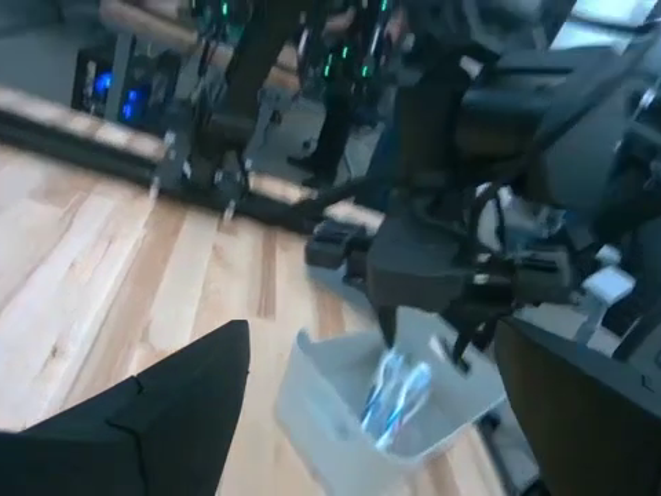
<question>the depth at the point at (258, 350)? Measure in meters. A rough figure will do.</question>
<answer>0.46 m</answer>
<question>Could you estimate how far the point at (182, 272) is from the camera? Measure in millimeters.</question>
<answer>516 mm</answer>
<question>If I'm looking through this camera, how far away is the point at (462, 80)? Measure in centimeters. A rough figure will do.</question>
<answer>25 cm</answer>
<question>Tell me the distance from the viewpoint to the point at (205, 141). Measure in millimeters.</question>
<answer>620 mm</answer>
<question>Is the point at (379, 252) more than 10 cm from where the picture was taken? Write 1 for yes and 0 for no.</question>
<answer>1</answer>
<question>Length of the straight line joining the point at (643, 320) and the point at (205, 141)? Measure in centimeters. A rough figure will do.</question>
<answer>157 cm</answer>
